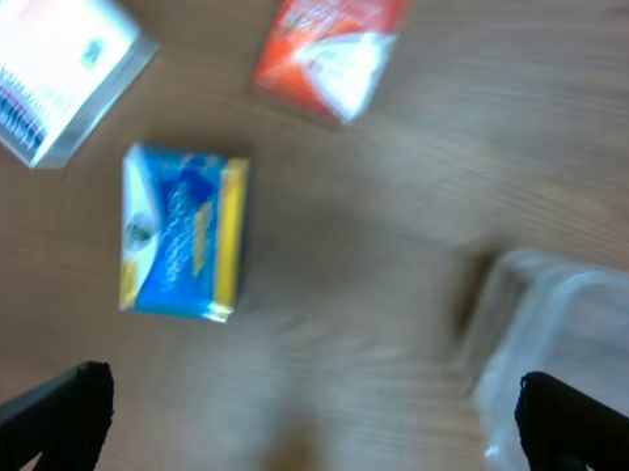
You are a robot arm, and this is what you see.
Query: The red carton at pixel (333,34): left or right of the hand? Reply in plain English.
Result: Pretty sure it's right.
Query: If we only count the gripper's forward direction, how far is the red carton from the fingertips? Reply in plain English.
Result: Something like 22.0 cm.
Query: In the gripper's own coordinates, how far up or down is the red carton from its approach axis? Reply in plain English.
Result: 6.9 cm up.
